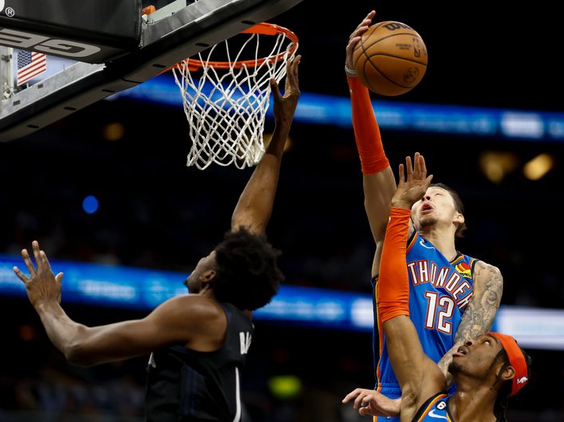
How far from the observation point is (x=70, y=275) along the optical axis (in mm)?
22326

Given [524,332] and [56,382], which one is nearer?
[56,382]

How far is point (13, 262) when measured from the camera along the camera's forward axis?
71.7 ft

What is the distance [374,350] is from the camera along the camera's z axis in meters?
7.94

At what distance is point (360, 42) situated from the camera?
285 inches

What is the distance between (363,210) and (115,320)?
5.81 meters

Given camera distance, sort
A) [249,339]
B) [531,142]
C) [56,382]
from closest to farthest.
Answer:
[249,339] < [56,382] < [531,142]

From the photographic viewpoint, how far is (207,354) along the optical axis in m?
5.48

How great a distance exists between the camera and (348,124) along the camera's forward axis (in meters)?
28.8

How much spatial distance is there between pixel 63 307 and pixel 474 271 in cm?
1719

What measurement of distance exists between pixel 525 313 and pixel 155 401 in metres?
21.0

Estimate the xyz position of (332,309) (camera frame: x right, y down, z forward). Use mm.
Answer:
(773, 1510, 25402)

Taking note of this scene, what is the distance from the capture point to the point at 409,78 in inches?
281

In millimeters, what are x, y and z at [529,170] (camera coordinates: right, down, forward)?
(4903, -801, 33016)

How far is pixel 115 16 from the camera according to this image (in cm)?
673

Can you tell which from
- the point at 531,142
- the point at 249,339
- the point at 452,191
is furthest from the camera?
the point at 531,142

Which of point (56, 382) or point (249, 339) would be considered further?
point (56, 382)

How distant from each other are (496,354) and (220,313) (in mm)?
1709

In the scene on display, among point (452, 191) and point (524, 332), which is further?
point (524, 332)

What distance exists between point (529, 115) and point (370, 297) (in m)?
6.11

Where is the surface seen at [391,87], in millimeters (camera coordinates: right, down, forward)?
(466, -527, 7106)

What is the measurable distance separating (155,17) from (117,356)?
2044mm

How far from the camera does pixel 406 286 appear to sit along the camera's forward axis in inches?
275
